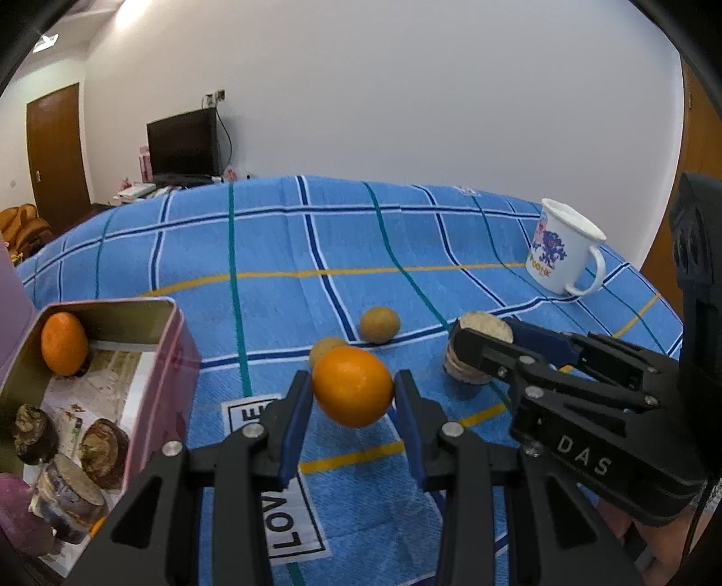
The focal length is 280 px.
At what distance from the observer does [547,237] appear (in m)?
0.26

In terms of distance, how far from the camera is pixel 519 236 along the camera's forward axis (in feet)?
1.11

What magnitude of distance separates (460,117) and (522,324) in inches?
46.04

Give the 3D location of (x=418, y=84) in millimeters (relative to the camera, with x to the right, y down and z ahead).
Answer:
(276, -963, 869)

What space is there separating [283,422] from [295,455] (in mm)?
12

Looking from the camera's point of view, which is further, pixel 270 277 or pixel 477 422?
pixel 270 277

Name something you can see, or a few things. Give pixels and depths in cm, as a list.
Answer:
- orange (352, 388): 11.1 cm
- tin (178, 347): 13.1 cm

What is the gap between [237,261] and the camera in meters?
0.23

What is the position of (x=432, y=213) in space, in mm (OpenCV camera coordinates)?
(94, -112, 303)

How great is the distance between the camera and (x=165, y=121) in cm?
118.2

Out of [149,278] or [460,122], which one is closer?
[149,278]

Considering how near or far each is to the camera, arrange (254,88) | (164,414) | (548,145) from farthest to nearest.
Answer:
(254,88) > (548,145) > (164,414)

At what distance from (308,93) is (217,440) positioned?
1456mm

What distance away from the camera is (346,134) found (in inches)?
44.14

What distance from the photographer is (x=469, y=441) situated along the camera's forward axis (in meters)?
0.07

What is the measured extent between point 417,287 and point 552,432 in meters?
0.19

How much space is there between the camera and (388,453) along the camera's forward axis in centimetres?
13.2

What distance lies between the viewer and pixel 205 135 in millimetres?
1194
